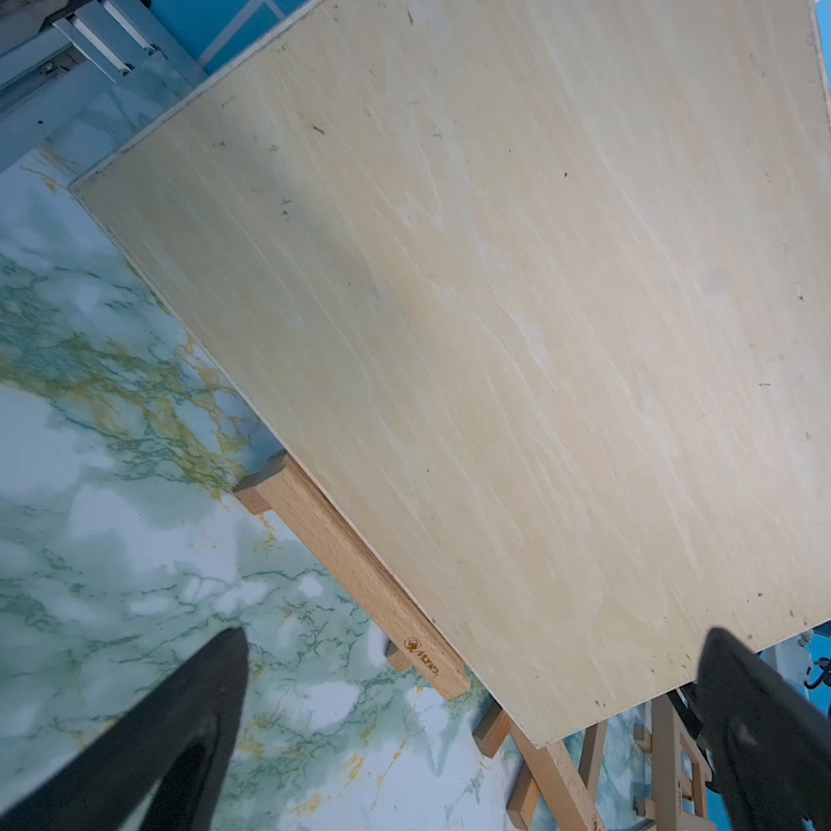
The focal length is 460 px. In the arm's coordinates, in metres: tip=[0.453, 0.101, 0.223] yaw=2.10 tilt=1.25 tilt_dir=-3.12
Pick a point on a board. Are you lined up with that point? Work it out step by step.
Board: pixel (496, 324)
Where the gripper would land if it went straight down: (66, 663)
Error right in the picture ≈ 0.070 m
Error up in the picture ≈ 0.133 m
Picture right, in the arm's axes = (cos(yaw), sin(yaw)) = (cos(2.10), sin(2.10)) = (-0.505, 0.863)
Picture up, in the arm's axes = (-sin(yaw), cos(yaw)) = (-0.863, -0.505)
Move = error right * picture right + error up * picture up = 0.070 * (-0.505, 0.863) + 0.133 * (-0.863, -0.505) = (-0.150, -0.007) m
Goal = tip + move = (0.453, 0.101) + (-0.150, -0.007) = (0.303, 0.094) m
Distance to move = sqrt((-0.150)^2 + (-0.007)^2) = 0.150 m
Lined up (within 0.02 m)? 0.150 >= 0.02, so no
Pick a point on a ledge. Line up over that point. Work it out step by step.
Ledge: pixel (352, 568)
Where the gripper would land if it went straight down: (66, 663)
Error right in the picture ≈ 0.113 m
Error up in the picture ≈ 0.046 m
Picture right, in the arm's axes = (cos(yaw), sin(yaw)) = (cos(2.10), sin(2.10)) = (-0.505, 0.863)
Picture up, in the arm's axes = (-sin(yaw), cos(yaw)) = (-0.863, -0.505)
Move = error right * picture right + error up * picture up = 0.113 * (-0.505, 0.863) + 0.046 * (-0.863, -0.505) = (-0.097, 0.074) m
Goal = tip + move = (0.453, 0.101) + (-0.097, 0.074) = (0.356, 0.175) m
Distance to move = sqrt((-0.097)^2 + 0.074^2) = 0.122 m
Lined up before the move (within 0.02 m)? 0.122 >= 0.02, so no
